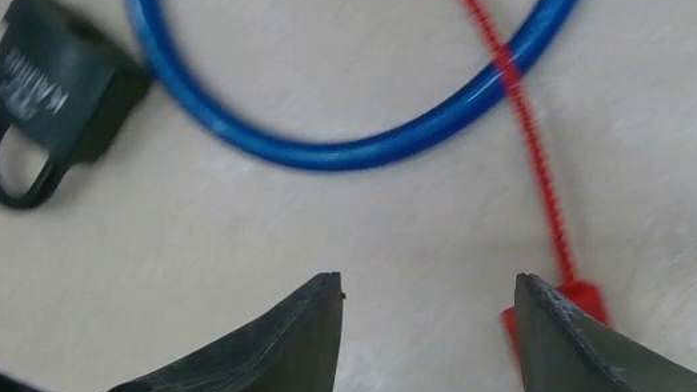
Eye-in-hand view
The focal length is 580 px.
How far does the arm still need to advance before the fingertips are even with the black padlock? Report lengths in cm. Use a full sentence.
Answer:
The along-axis distance from the fingertips to the black padlock works out to 9.6 centimetres.
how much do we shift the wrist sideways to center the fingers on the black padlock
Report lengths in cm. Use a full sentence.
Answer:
I need to move sideways to line up with the black padlock, and the move is 13.9 centimetres to the left.
